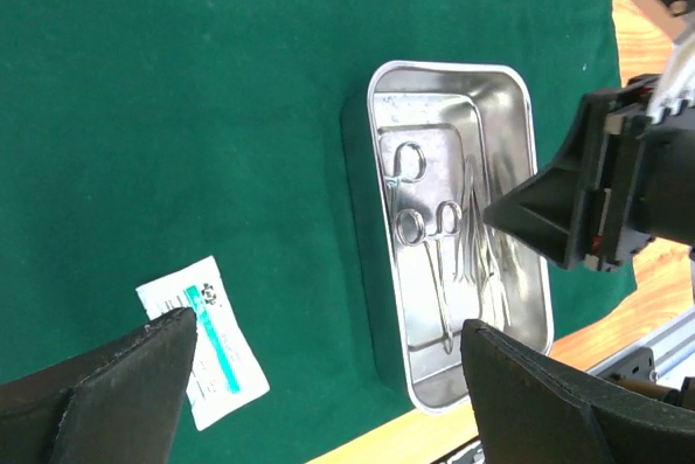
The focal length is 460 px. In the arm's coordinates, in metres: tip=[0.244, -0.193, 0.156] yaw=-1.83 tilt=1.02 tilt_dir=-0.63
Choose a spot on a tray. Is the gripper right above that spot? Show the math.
Tray: at (444, 123)
Spot straight below the gripper: (206, 304)
Offset right in the image ≈ 0.187 m
Offset up in the image ≈ 0.148 m
Image right, in the arm's axes = (cos(yaw), sin(yaw)) = (cos(-1.83), sin(-1.83)) = (-0.256, -0.967)
Image up, in the arm's axes = (-sin(yaw), cos(yaw)) = (0.967, -0.256)
Move = offset right · image right + offset up · image up = 0.187 · (-0.256, -0.967) + 0.148 · (0.967, -0.256) = (0.095, -0.219) m
Goal = tip + move = (0.244, -0.193) + (0.095, -0.219) = (0.339, -0.412) m
Distance to move = √(0.095² + (-0.219)²) = 0.239 m
Lined up (within 0.02 m)? 0.239 ≥ 0.02, so no
